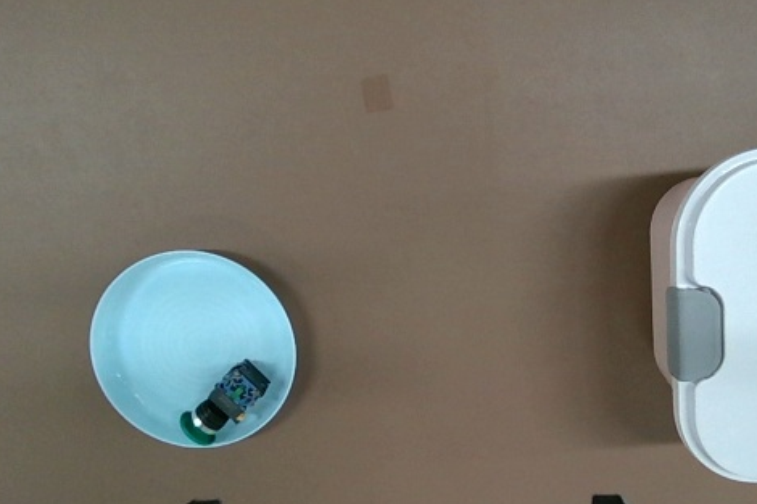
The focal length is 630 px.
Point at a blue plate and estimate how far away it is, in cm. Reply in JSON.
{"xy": [157, 318], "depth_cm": 57.3}
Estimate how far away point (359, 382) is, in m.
0.587
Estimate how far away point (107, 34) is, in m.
0.531
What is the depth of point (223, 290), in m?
0.567
